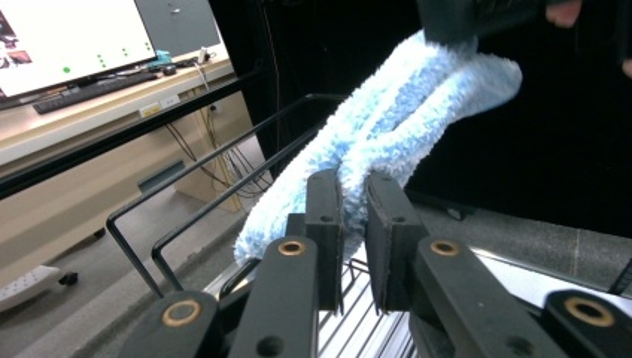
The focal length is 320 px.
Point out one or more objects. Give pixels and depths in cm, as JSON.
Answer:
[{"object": "cloth", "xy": [388, 126], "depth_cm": 12.5}]

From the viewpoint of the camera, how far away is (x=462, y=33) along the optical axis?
13.5 centimetres

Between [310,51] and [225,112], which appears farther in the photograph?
[225,112]

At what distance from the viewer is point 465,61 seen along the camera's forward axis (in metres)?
0.147

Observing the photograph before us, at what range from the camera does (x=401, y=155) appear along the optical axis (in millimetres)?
119

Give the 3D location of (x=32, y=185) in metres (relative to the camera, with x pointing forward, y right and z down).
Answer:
(0.773, -0.685, 0.016)

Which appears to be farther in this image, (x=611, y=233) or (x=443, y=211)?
(x=443, y=211)

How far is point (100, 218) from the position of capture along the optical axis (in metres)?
1.220

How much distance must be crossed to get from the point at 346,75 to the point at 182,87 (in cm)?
68.1

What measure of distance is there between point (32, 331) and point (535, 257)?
1.912 m

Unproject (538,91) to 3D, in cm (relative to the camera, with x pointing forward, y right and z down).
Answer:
(94.3, 65.4, -25.7)

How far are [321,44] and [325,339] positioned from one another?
112.8cm

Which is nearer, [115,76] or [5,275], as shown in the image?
[5,275]

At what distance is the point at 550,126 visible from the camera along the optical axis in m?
0.978

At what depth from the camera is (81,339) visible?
1.194 metres

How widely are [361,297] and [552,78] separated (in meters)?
0.895

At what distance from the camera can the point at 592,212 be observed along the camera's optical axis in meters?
1.062

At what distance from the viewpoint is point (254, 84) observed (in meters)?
1.264
